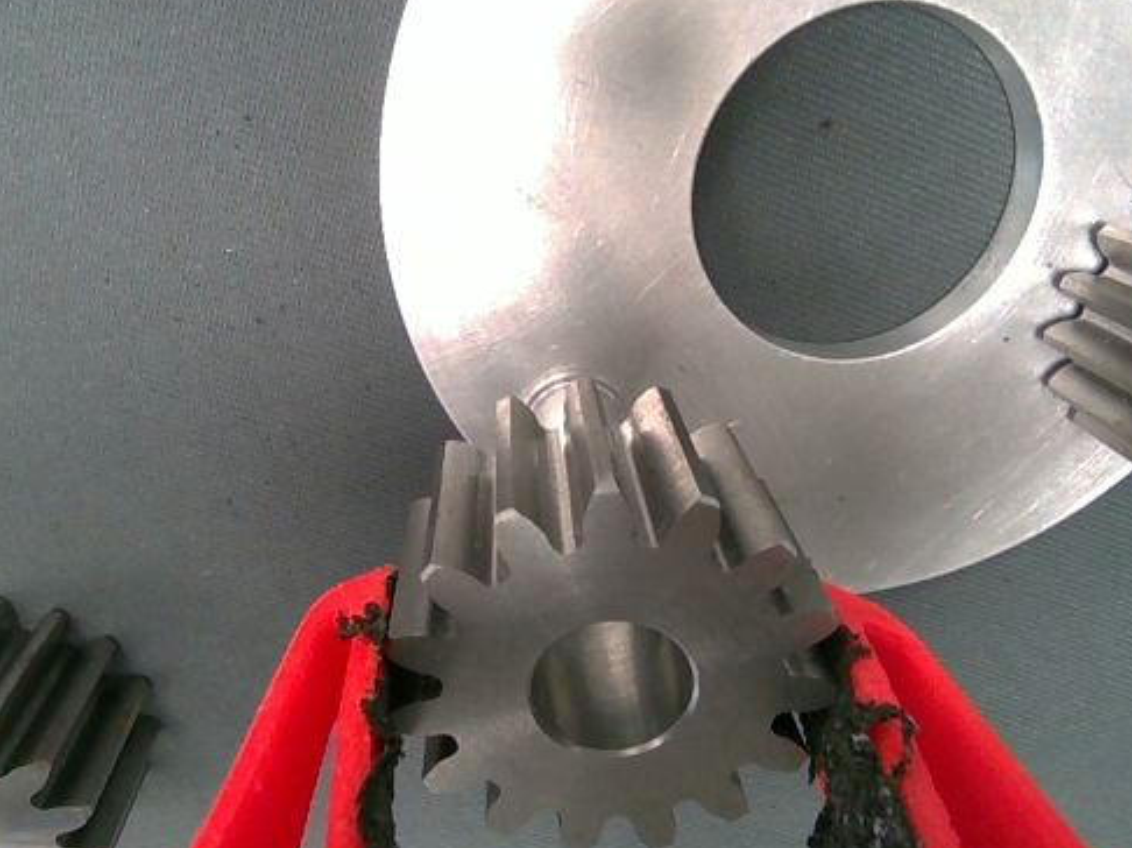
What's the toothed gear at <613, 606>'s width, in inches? Around 1.6 inches across.
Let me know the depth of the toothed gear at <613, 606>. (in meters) It's roughly 0.080 meters from the lens.
